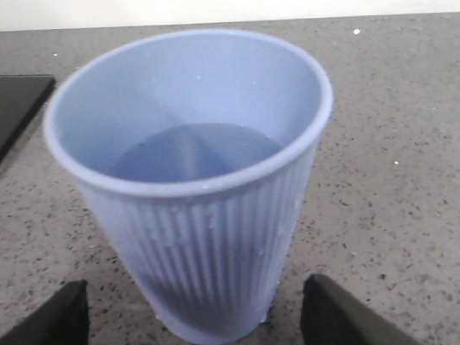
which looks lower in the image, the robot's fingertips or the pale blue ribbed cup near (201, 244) the robot's fingertips
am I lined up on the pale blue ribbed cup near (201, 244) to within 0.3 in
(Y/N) N
